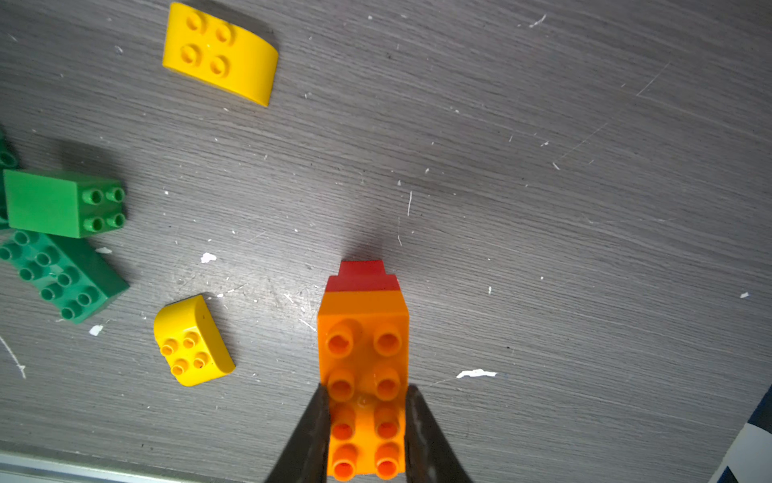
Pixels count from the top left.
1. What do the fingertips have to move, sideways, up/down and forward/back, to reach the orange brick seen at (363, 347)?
Left 0 cm, then up 2 cm, then forward 0 cm.
